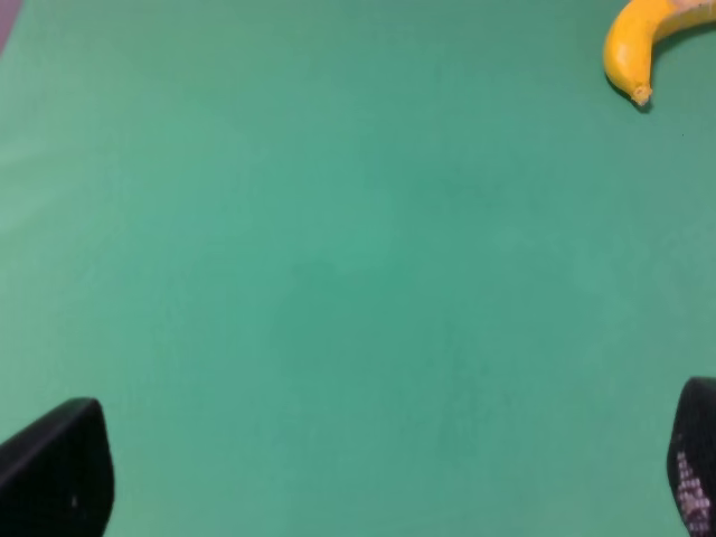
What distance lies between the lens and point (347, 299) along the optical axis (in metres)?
0.40

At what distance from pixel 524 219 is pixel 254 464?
22.3 centimetres

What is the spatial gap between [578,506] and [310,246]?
0.679 feet

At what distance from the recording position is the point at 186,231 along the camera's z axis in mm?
423

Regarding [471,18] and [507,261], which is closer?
[507,261]

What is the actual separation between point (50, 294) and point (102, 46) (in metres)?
0.21

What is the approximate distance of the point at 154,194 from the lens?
437 mm

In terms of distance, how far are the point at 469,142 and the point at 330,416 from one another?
0.710ft

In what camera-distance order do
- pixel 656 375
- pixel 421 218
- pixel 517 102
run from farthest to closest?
pixel 517 102 > pixel 421 218 > pixel 656 375

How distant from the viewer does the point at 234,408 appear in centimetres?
36.4

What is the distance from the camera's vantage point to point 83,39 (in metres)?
0.51

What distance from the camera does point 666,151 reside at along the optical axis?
0.47 metres

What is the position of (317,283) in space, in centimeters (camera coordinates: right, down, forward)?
(-2.4, 1.1, 40.6)

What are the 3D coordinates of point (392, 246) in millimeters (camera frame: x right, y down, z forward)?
(22, -11, 422)

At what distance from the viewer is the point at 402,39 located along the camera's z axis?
52.1 centimetres

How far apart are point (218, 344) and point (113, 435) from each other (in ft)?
0.23

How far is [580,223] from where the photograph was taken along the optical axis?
1.428 ft

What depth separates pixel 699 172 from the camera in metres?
0.46

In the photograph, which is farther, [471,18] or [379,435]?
[471,18]

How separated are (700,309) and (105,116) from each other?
401 millimetres

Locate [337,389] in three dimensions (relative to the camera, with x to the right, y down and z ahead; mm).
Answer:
(-11, 68, 371)

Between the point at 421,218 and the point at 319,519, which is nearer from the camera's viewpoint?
the point at 319,519

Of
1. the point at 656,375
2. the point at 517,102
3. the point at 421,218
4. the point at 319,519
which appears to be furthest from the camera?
the point at 517,102
